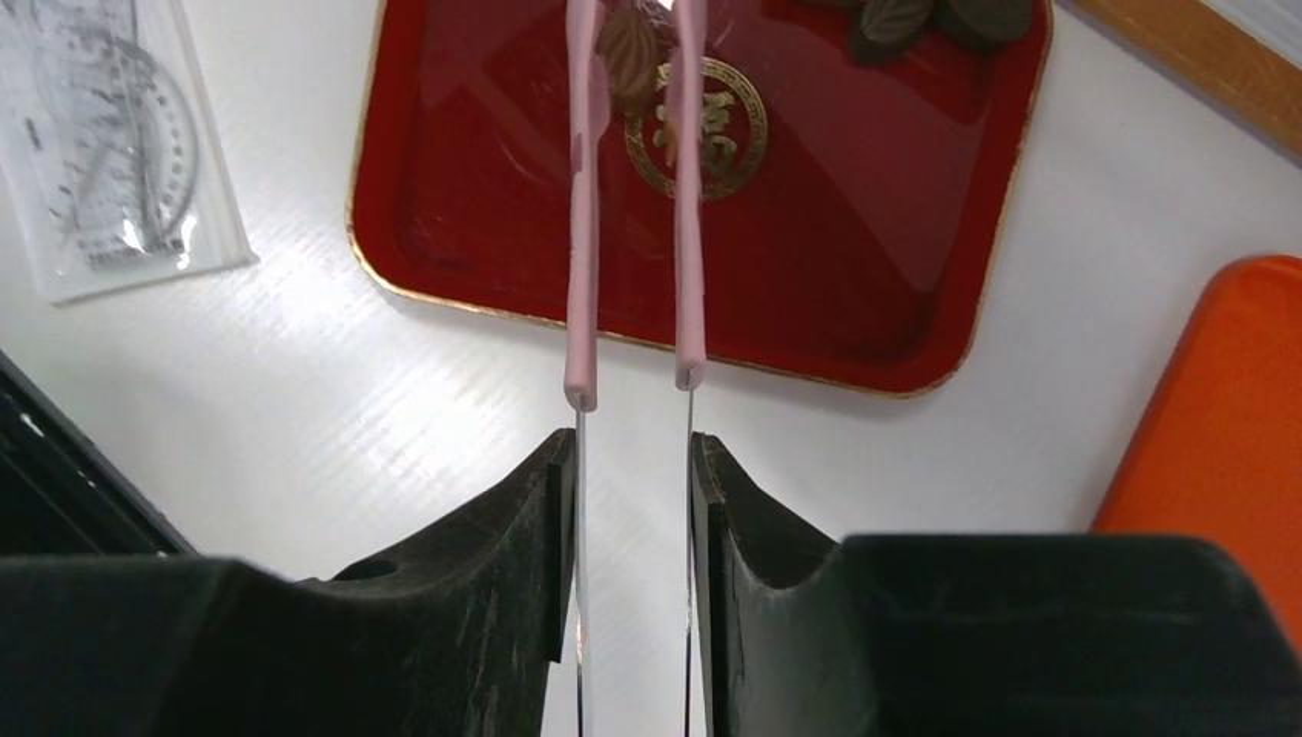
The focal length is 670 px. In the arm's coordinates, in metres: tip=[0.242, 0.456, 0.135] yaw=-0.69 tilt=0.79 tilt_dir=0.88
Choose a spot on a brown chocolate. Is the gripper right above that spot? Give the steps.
Brown chocolate: at (625, 37)
Spot straight below the gripper: (649, 388)
Gap right in the image ≈ -0.009 m
Gap up in the image ≈ 0.132 m
Image right, in the arm's axes = (cos(yaw), sin(yaw)) = (cos(-0.69), sin(-0.69)) = (0.771, -0.637)
Image up, in the arm's axes = (-sin(yaw), cos(yaw)) = (0.637, 0.771)
Move = gap right × image right + gap up × image up = -0.009 × (0.771, -0.637) + 0.132 × (0.637, 0.771) = (0.077, 0.108) m
New position = tip + move = (0.242, 0.456) + (0.077, 0.108) = (0.319, 0.564) m
Distance to move = √(0.077² + 0.108²) = 0.133 m
Lined up (within 0.02 m)? 0.133 ≥ 0.02, so no
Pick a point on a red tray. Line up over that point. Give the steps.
Red tray: at (860, 157)
Spot straight below the gripper: (649, 388)
Gap right in the image ≈ 0.083 m
Gap up in the image ≈ 0.092 m
Image right, in the arm's axes = (cos(yaw), sin(yaw)) = (cos(-0.69), sin(-0.69)) = (0.771, -0.637)
Image up, in the arm's axes = (-sin(yaw), cos(yaw)) = (0.637, 0.771)
Move = gap right × image right + gap up × image up = 0.083 × (0.771, -0.637) + 0.092 × (0.637, 0.771) = (0.123, 0.018) m
New position = tip + move = (0.242, 0.456) + (0.123, 0.018) = (0.365, 0.474) m
Distance to move = √(0.123² + 0.018²) = 0.124 m
Lined up before moving (within 0.02 m)? 0.124 ≥ 0.02, so no
